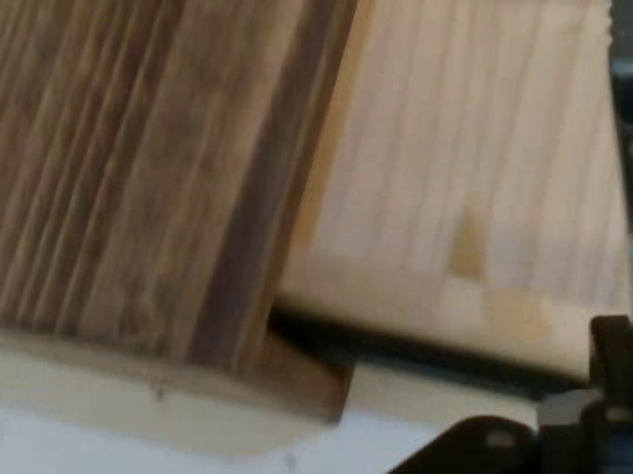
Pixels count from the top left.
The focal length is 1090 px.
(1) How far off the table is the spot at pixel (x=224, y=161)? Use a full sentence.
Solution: The spot at pixel (x=224, y=161) is 11.2 centimetres above the table.
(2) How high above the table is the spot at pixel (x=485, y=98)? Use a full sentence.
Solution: Relative to the table, the height of the spot at pixel (x=485, y=98) is 0.0 centimetres.
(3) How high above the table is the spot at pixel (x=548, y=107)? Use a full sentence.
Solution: The spot at pixel (x=548, y=107) is 0.0 centimetres above the table.
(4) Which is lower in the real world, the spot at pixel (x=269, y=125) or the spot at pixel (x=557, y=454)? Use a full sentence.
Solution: Of the spot at pixel (x=269, y=125) and the spot at pixel (x=557, y=454), the spot at pixel (x=269, y=125) is lower.
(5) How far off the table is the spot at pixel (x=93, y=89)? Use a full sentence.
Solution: Relative to the table, the height of the spot at pixel (x=93, y=89) is 11.2 centimetres.
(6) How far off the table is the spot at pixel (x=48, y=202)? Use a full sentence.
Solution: The spot at pixel (x=48, y=202) is 11.4 centimetres above the table.
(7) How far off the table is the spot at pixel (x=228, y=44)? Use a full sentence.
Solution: Measured up from the table, the spot at pixel (x=228, y=44) is at 11.1 centimetres.
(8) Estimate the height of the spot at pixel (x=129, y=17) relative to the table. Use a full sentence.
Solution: Measured up from the table, the spot at pixel (x=129, y=17) is at 11.1 centimetres.
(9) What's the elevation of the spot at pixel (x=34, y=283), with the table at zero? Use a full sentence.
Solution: Measured up from the table, the spot at pixel (x=34, y=283) is at 11.4 centimetres.
